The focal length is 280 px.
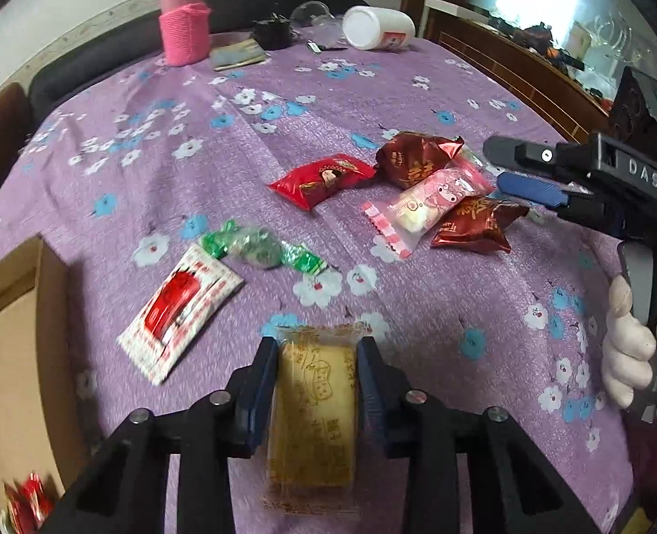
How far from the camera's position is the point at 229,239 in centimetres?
15.0

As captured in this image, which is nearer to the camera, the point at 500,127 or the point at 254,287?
the point at 254,287

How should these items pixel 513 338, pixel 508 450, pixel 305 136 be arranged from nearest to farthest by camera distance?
pixel 508 450 → pixel 513 338 → pixel 305 136

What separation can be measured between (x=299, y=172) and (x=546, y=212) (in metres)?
0.23

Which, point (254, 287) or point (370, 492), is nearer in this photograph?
point (370, 492)

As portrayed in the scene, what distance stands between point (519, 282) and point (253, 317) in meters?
0.17

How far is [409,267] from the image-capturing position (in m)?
0.16

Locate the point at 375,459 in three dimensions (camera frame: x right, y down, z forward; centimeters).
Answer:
(2.3, 8.8, 10.3)

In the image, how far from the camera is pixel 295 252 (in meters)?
0.15

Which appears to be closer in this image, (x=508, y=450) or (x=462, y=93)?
(x=508, y=450)

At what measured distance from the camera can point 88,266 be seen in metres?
0.14

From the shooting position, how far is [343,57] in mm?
329

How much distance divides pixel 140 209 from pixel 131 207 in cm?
1.1

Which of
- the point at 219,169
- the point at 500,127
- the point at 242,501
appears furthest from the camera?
the point at 500,127

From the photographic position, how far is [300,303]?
0.14m

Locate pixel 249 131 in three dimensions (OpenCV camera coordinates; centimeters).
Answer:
(-6.4, -11.3, 20.3)

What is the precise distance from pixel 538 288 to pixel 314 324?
16.1 cm

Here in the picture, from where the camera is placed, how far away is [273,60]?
12.30 inches

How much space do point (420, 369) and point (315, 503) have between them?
8.1cm

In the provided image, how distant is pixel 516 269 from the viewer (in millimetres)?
162

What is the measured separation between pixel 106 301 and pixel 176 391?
76 millimetres

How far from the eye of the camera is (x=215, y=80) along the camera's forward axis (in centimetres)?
24.6

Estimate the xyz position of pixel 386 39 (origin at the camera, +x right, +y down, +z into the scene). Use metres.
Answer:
(0.099, -0.372, 0.330)
